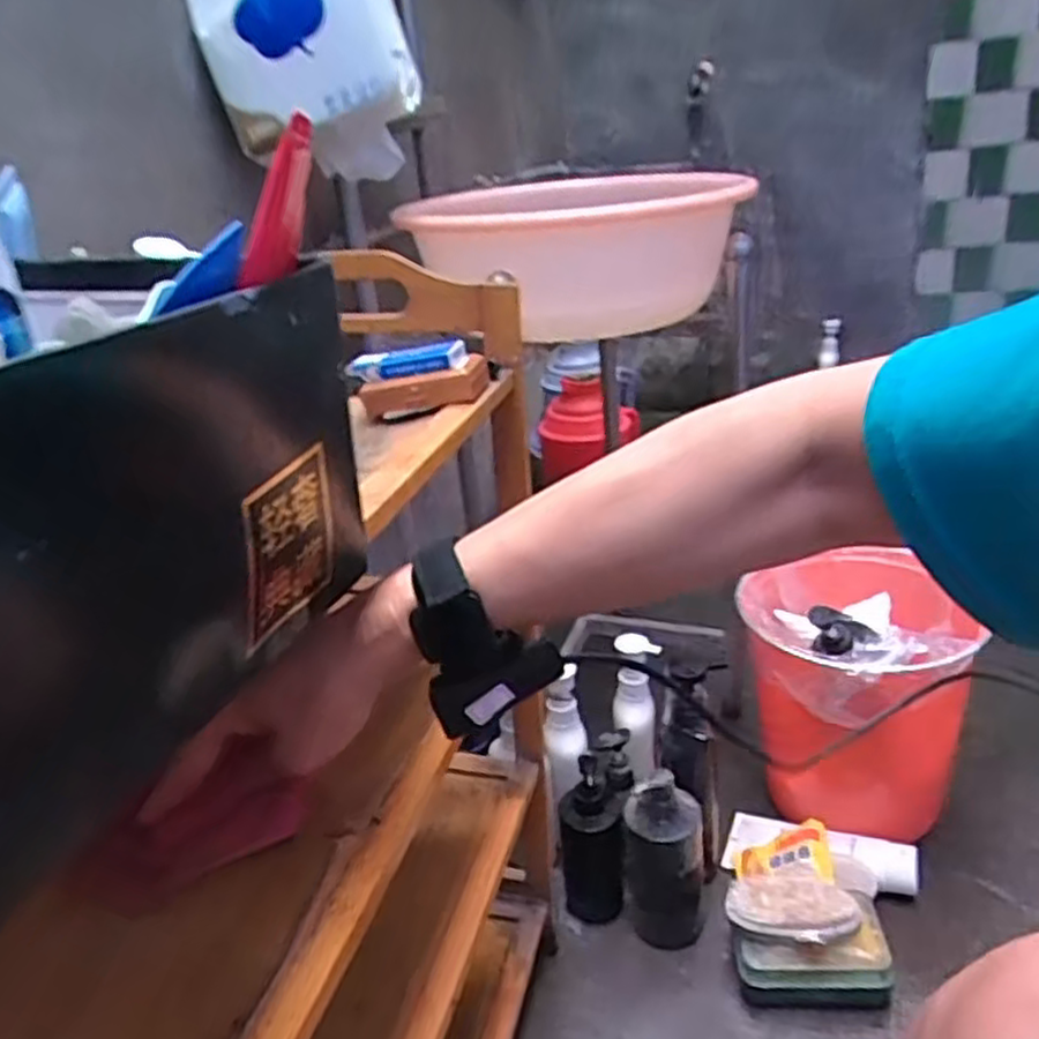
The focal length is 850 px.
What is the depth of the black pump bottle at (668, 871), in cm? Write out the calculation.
Edge pixels: (661, 768), (666, 949)
Real size ≈ 18.4 cm
Size in pixels = sqrt((666 - 661)^2 + (949 - 768)^2) = 181 px
Distance = focal length * real size / size in pixels = 850 * 18.4 / 181 = 86.4 cm
